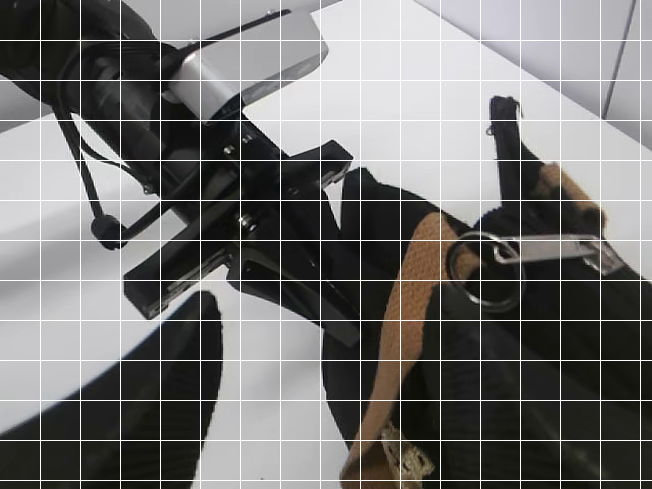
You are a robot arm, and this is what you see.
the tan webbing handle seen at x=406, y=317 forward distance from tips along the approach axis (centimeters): 5.1
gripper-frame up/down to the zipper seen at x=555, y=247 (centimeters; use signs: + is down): -0.8
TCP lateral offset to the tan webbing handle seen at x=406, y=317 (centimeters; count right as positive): +3.1
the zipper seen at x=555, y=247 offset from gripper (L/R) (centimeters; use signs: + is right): +6.7
